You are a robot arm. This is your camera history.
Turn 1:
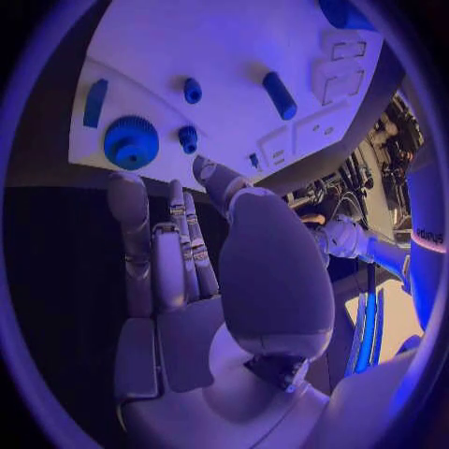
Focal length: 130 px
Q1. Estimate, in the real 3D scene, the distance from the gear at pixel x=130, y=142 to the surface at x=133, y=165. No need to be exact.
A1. ~3 cm.

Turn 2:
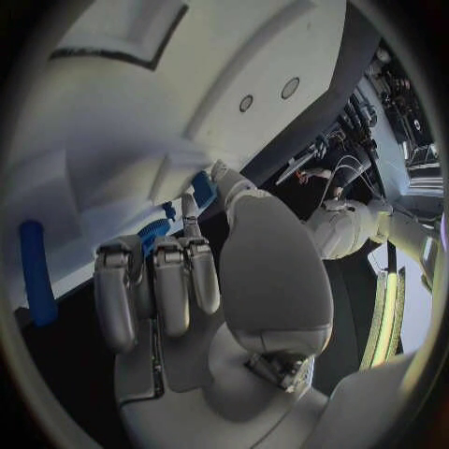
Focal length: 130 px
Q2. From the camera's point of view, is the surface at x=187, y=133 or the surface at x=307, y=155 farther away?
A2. The surface at x=307, y=155.

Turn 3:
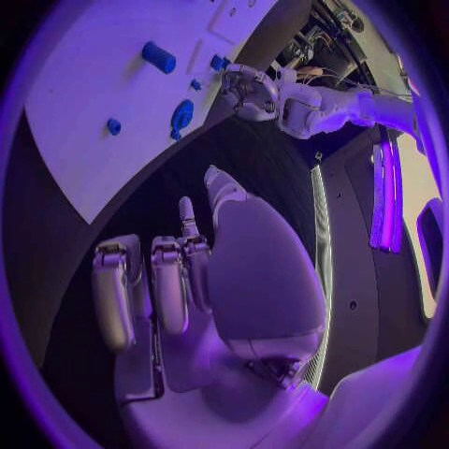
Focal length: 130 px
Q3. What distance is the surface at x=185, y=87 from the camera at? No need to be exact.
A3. ~18 cm.

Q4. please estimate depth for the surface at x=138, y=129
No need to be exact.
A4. ~15 cm.

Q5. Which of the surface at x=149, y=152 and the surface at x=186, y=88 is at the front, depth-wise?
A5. The surface at x=186, y=88.

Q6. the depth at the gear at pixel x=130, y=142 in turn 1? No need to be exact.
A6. ~10 cm.

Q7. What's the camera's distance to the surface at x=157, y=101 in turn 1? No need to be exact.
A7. ~8 cm.

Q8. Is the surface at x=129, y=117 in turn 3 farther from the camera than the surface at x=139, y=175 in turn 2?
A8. Yes.

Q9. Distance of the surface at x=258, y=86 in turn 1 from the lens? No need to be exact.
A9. ~9 cm.

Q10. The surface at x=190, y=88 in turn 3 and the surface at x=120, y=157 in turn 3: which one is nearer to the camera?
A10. The surface at x=120, y=157 in turn 3.

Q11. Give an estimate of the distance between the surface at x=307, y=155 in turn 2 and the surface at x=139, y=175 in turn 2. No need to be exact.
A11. ~147 cm.

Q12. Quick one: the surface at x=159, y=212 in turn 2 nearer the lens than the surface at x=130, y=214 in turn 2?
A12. No.

